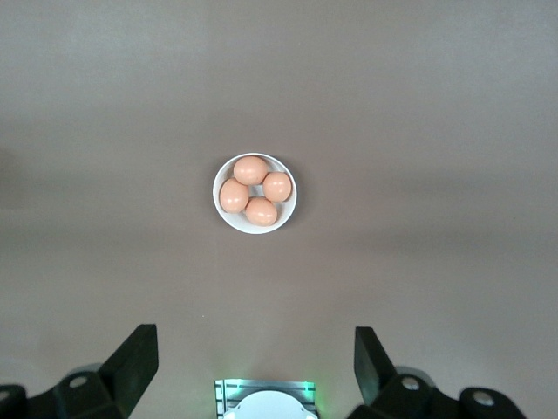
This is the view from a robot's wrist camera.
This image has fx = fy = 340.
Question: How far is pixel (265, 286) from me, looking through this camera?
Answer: ~583 mm

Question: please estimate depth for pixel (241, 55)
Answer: ~463 mm

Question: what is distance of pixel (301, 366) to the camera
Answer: ~639 mm

